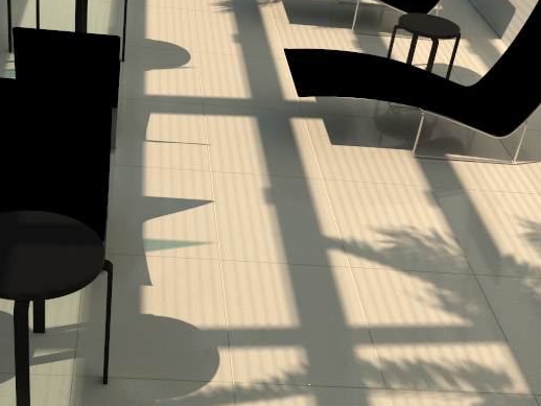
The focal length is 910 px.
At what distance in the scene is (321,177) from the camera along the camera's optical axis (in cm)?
673

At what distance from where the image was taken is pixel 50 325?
484cm

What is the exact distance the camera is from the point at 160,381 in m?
4.57

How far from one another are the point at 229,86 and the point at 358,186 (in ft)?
5.99

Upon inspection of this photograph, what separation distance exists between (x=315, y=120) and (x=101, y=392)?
12.3 ft

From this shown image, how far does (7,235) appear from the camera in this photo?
416 cm

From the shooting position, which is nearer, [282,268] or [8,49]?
[282,268]

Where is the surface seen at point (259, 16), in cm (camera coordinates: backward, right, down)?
(-959, -12, -190)

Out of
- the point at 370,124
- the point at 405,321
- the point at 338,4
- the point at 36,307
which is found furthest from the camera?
the point at 338,4

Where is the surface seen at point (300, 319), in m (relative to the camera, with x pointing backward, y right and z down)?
(-5.20, 0.17, 0.67)

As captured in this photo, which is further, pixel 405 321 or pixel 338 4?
pixel 338 4

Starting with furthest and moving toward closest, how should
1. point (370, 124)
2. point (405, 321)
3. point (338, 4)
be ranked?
point (338, 4) > point (370, 124) > point (405, 321)

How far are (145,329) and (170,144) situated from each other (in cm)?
224

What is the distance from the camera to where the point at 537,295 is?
227 inches

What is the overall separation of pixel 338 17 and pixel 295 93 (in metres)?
2.21

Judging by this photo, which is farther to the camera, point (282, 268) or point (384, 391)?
point (282, 268)

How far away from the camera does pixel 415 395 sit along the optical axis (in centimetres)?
477

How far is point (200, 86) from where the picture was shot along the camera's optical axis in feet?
25.8

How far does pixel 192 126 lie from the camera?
282 inches

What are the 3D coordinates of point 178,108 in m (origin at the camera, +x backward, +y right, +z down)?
(-7.43, -0.75, -0.76)

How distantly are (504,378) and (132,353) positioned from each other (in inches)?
80.6

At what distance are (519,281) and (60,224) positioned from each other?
3.07 metres

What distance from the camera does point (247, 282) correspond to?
545 centimetres
